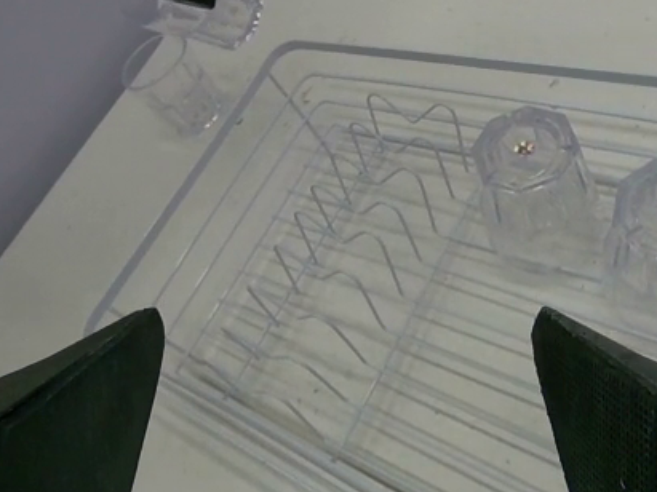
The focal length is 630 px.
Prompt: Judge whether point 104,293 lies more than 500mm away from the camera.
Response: Yes.

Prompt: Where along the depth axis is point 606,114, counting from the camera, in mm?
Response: 501mm.

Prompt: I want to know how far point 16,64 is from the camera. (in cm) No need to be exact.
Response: 76cm.

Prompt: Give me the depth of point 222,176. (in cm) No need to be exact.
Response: 67cm.

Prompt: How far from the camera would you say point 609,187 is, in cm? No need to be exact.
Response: 47cm.

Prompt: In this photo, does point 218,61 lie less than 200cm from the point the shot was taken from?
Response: Yes.

